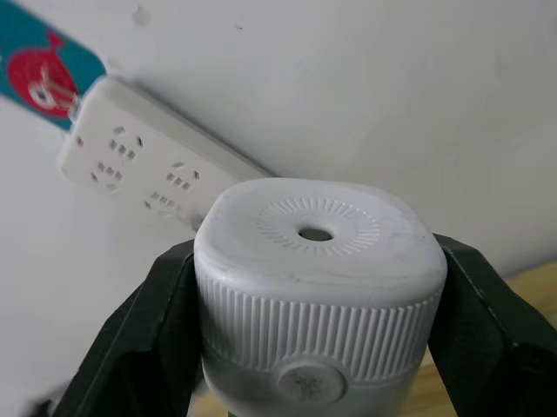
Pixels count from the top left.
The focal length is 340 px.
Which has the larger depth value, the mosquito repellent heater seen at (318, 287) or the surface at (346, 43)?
The surface at (346, 43)

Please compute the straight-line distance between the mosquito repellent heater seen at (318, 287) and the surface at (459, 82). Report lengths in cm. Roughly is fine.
19cm

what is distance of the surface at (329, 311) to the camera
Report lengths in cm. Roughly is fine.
6cm

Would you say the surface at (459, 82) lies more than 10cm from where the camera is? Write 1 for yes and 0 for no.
1

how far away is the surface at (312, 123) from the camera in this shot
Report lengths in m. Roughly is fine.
0.23m

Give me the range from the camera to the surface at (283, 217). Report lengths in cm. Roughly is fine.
9cm

